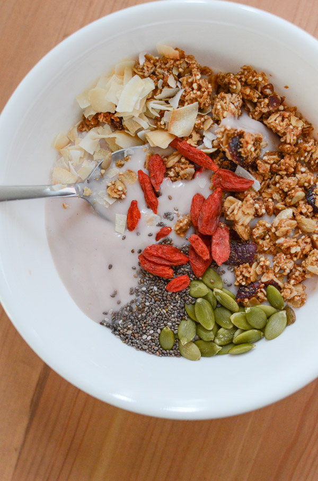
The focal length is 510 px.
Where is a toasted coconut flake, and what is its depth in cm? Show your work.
Pixel: (130, 95)
Edge pixels: (122, 111), (139, 77)
Size in pixels = √((139 - 122)² + (111 - 77)²) = 38 px
Physical size ≈ 1.5 cm
Distance = focal length × physical size / size in pixels = 510 × 1.5 / 38 = 20.1 cm
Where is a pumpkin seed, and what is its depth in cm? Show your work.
Pixel: (204, 313)
Edge pixels: (199, 297), (210, 329)
Size in pixels = √((210 - 199)² + (329 - 297)²) = 34 px
Physical size ≈ 1.4 cm
Distance = focal length × physical size / size in pixels = 510 × 1.4 / 34 = 21.0 cm
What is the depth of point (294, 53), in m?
0.182
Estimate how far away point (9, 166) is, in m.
0.187
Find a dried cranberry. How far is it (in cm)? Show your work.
Pixel: (241, 253)
Edge pixels: (224, 263), (256, 246)
Size in pixels = √((256 - 224)² + (263 - 246)²) = 36 px
Physical size ≈ 1.4 cm
Distance = focal length × physical size / size in pixels = 510 × 1.4 / 36 = 19.8 cm
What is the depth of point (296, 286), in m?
0.202
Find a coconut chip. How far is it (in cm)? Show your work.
Pixel: (183, 120)
Edge pixels: (173, 134), (196, 102)
Size in pixels = √((196 - 173)² + (134 - 102)²) = 39 px
Physical size ≈ 1.5 cm
Distance = focal length × physical size / size in pixels = 510 × 1.5 / 39 = 19.6 cm
